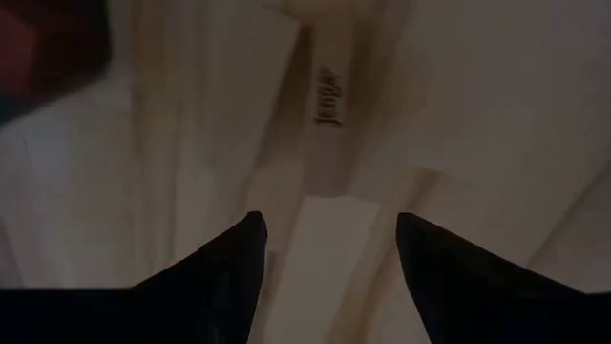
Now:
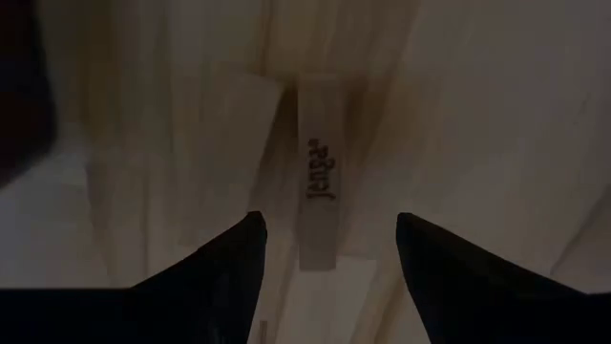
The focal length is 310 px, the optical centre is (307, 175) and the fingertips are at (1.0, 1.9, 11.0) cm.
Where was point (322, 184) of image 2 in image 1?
[330, 112]
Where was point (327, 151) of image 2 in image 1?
[336, 79]
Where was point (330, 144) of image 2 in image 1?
[339, 73]
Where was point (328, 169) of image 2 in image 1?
[336, 97]
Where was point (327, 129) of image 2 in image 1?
[336, 58]
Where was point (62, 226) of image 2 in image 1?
[108, 143]
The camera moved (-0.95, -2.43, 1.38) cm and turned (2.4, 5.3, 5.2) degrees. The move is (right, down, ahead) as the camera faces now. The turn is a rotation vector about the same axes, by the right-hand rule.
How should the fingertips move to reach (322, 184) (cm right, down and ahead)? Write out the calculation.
Match in image 1: (330, 112)
Lens distortion: small
Corrected for the turn = (330, 112) rotated by (-2.4, -5.3, -5.2) degrees = (296, 125)
Shift in y = 125 − 184 = -59 px
Pixels from centre = 125 − 175 = -50 px
Depth = (focal length × move down − pixels from centre × move ahead) / shift = (310 × (-2.43) − (-50) × 1.38) / (-59) = (-753.3 − (-69)) / (-59) = -684.3 / (-59) = 11.6 cm
Right of the camera = (x − centre x) × depth / focal length = (322 − 307) × 11.6 / 310 = 0.6 cm
Down from the camera = (y − centre y) × depth / focal length = (184 − 175) × 11.6 / 310 = 0.3 cm
Offset = (right, down, depth) − fingertips = (0.6, 0.3, 11.6) − (1.0, 1.9, 11.0) = (-0.4, -1.6, 0.6) cm
Between the fingers? maybe
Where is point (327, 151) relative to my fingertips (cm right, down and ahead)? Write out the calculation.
Match in image 1: (336, 79)
Lens distortion: small
Corrected for the turn = (336, 79) rotated by (-2.4, -5.3, -5.2) degrees = (299, 92)
Shift in y = 92 − 151 = -59 px
Pixels from centre = 92 − 175 = -83 px
Depth = (focal length × move down − pixels from centre × move ahead) / shift = (310 × (-2.43) − (-83) × 1.38) / (-59) = (-753.3 − (-114.54)) / (-59) = -638.76 / (-59) = 10.8 cm
Right of the camera = (x − centre x) × depth / focal length = (327 − 307) × 10.8 / 310 = 0.7 cm
Down from the camera = (y − centre y) × depth / focal length = (151 − 175) × 10.8 / 310 = -0.8 cm
Offset = (right, down, depth) − fingertips = (0.7, -0.8, 10.8) − (1.0, 1.9, 11.0) = (-0.3, -2.7, -0.2) cm
Between the fingers? no
